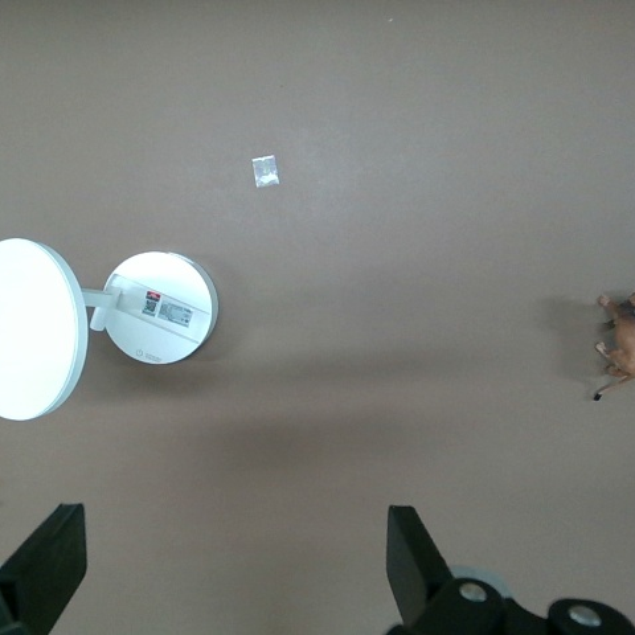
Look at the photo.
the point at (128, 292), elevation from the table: 3.0 cm
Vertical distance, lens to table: 55.4 cm
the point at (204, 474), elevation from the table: 0.0 cm
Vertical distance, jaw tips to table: 40.0 cm
